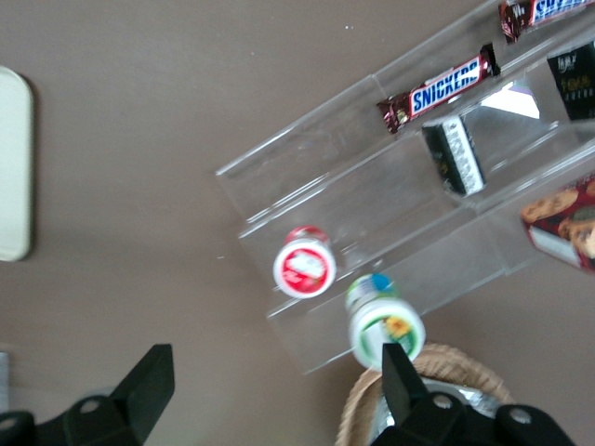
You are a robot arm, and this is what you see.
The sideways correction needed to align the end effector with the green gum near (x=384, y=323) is 7.3 cm right.
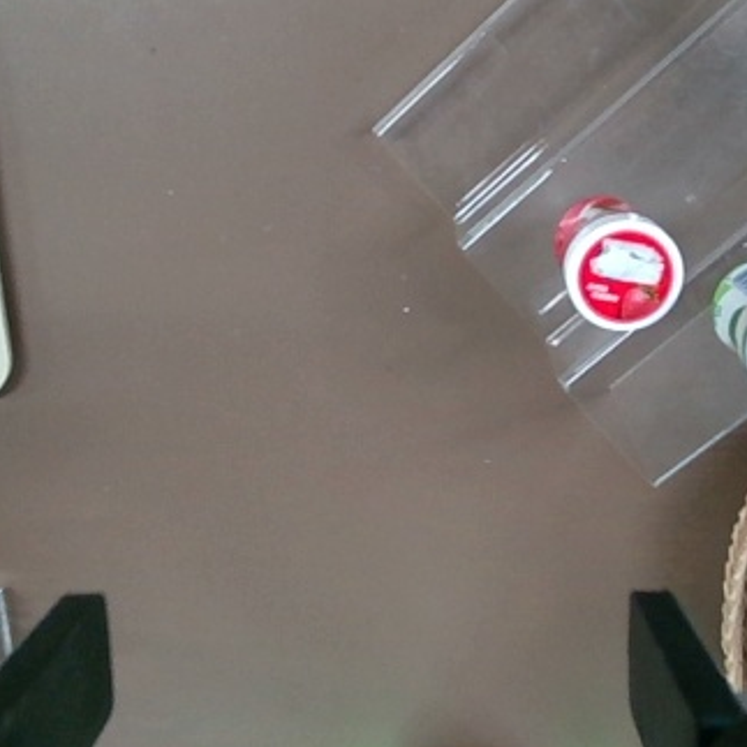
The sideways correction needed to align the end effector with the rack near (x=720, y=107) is 16.6 cm right.
